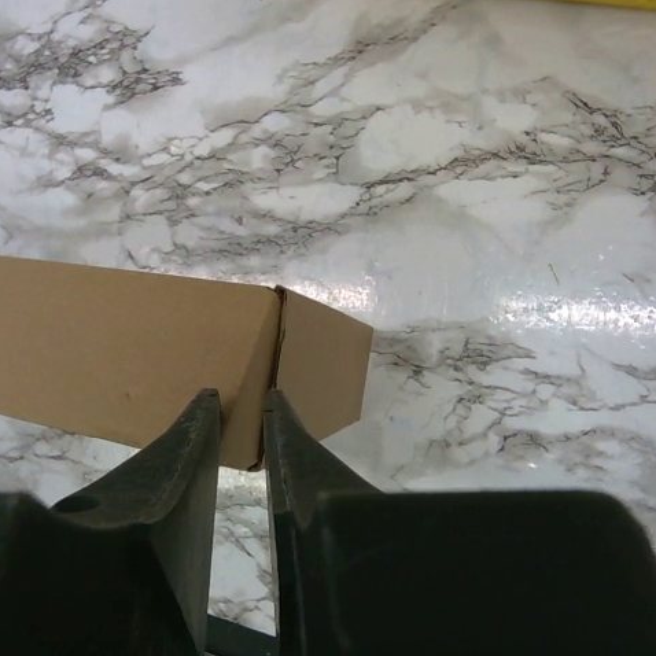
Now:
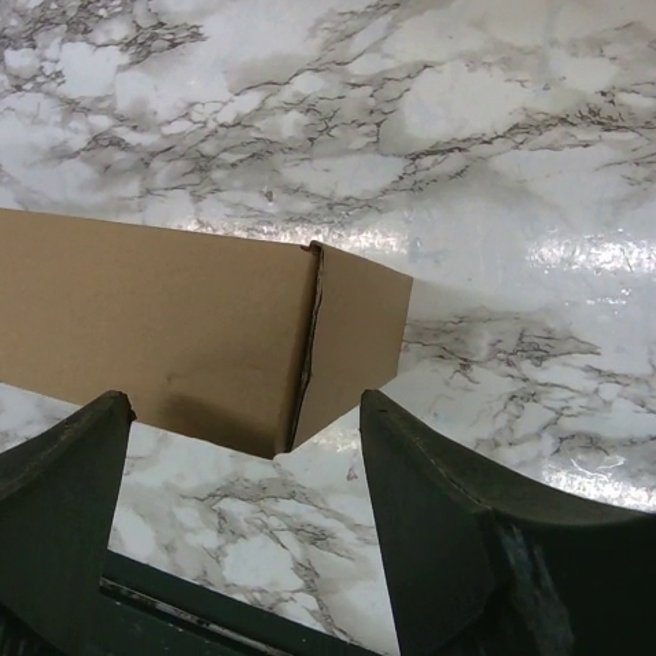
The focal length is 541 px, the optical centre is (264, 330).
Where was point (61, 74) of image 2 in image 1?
[50, 112]
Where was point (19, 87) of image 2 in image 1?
[10, 122]
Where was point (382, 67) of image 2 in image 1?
[340, 109]
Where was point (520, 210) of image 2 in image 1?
[462, 231]
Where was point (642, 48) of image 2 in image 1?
[557, 97]
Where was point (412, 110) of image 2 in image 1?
[367, 146]
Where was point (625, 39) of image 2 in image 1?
[542, 89]
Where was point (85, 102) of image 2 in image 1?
[72, 136]
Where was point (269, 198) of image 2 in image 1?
[239, 222]
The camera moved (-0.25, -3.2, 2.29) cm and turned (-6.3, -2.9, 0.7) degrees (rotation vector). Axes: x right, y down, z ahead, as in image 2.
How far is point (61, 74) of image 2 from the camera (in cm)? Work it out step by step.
In image 1: (50, 112)
Lens distortion: small
With the camera's turn undone = (50, 112) rotated by (6.3, 2.9, -0.7) degrees = (68, 47)
Shift in y = 47 - 74 = -27 px
Pixels from centre = 47 - 330 = -283 px
Depth = (focal length * move down - pixels from centre * move ahead) / shift = (541 * (-3.2) - (-283) * 2.29) / (-27) = (-1731.2 - (-648.07)) / (-27) = -1083.13 / (-27) = 40.1 cm
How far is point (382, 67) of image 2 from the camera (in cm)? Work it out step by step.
In image 1: (340, 109)
Lens distortion: small
With the camera's turn undone = (340, 109) rotated by (6.3, 2.9, -0.7) degrees = (370, 33)
Shift in y = 33 - 67 = -34 px
Pixels from centre = 33 - 330 = -297 px
Depth = (focal length * move down - pixels from centre * move ahead) / shift = (541 * (-3.2) - (-297) * 2.29) / (-34) = (-1731.2 - (-680.13)) / (-34) = -1051.07 / (-34) = 30.9 cm
